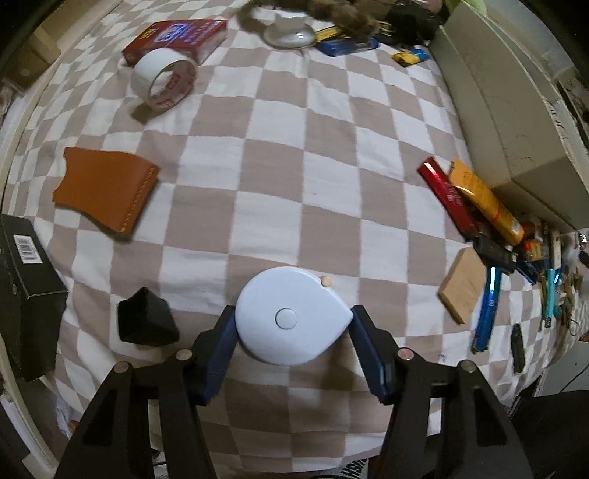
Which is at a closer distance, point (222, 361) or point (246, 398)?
point (222, 361)

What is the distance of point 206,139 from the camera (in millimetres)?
148

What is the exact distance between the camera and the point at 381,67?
18.9 cm

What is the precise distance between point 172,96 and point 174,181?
0.269 feet

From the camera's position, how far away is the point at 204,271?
140 mm

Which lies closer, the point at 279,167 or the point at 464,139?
the point at 279,167

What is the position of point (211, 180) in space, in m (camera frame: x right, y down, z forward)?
(-0.057, -0.050, 0.146)

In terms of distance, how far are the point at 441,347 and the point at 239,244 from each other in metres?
0.19

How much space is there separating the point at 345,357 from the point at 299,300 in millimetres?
73

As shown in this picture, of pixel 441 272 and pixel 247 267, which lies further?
pixel 441 272

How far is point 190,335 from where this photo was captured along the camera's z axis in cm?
13.4

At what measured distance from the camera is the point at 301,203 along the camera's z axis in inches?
6.11

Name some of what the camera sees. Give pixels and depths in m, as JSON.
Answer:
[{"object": "pale blue tape measure", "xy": [290, 316], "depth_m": 0.104}, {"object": "checkered cloth", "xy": [279, 155], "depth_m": 0.156}]

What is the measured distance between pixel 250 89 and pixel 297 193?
0.358ft

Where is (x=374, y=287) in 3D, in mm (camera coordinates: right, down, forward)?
(60, 26, 157)

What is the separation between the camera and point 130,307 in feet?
0.34

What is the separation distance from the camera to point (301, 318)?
104 millimetres

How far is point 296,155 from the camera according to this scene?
15.9cm
